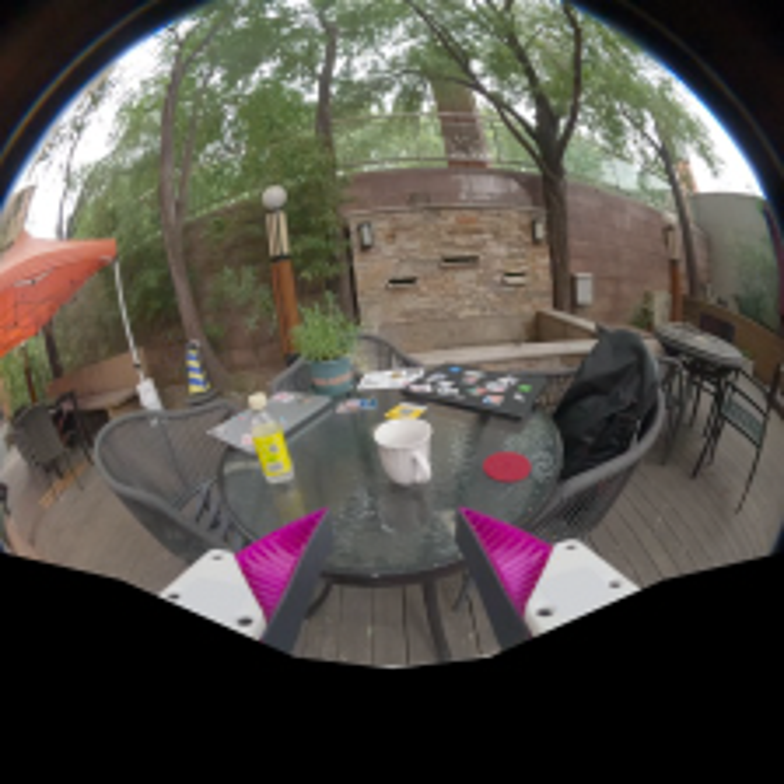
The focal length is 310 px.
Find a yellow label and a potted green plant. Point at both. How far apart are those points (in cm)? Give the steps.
Yellow label: pixel (274, 453), depth ≈ 52.0 cm
Potted green plant: pixel (323, 337), depth ≈ 88.2 cm
Gap across the image ≈ 27.0 cm
Depth gap = 88.2 − 52.0 = 36.2 cm
Total distance = √(gap across the image² + depth gap²) = √(27.0² + 36.2²) = 45.2 cm
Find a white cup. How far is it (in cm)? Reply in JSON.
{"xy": [411, 460], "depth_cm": 47.8}
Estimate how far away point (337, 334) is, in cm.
89.4
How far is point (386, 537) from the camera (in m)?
0.413
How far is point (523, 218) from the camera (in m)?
3.317
